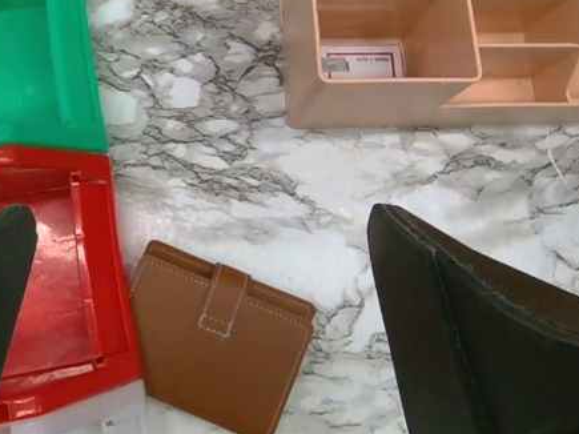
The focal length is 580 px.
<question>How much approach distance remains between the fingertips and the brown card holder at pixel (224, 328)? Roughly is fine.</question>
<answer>about 44 mm</answer>
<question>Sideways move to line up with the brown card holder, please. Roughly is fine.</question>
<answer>4 mm to the right</answer>
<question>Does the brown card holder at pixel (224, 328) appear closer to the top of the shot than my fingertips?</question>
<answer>no</answer>
